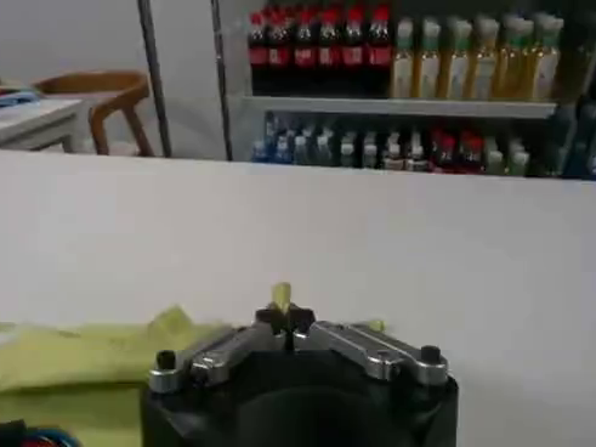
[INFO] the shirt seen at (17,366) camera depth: 255 mm
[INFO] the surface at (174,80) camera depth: 1919 mm
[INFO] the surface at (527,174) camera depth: 1235 mm
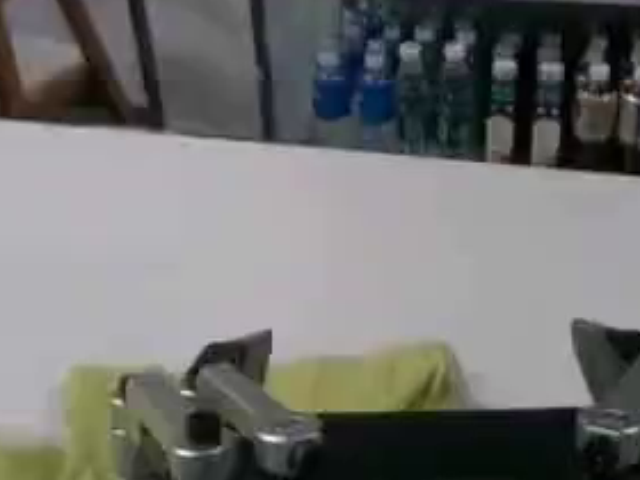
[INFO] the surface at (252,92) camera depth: 1994 mm
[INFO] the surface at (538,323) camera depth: 327 mm
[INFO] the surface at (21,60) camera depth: 1569 mm
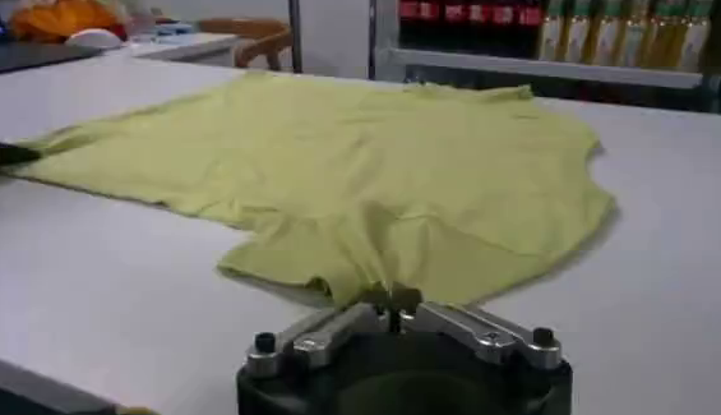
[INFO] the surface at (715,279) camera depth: 241 mm
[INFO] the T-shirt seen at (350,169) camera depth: 372 mm
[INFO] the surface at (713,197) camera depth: 332 mm
